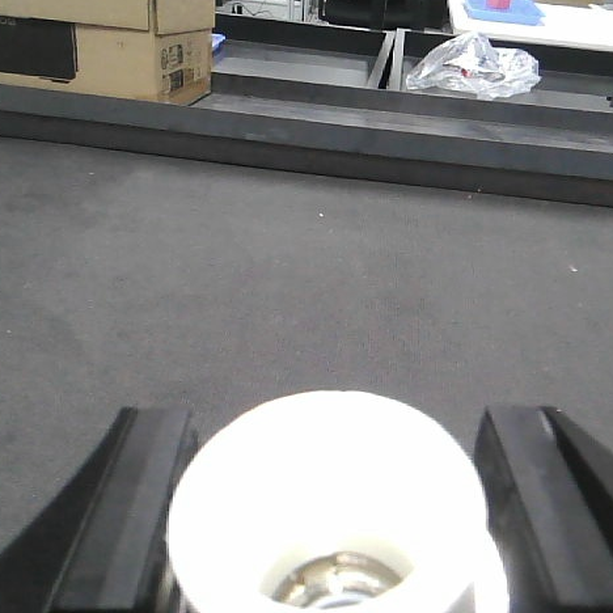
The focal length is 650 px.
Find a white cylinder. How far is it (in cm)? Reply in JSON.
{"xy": [329, 495], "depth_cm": 11.9}
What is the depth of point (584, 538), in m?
0.083
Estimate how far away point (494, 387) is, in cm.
58.3
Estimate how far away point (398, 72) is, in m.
1.479
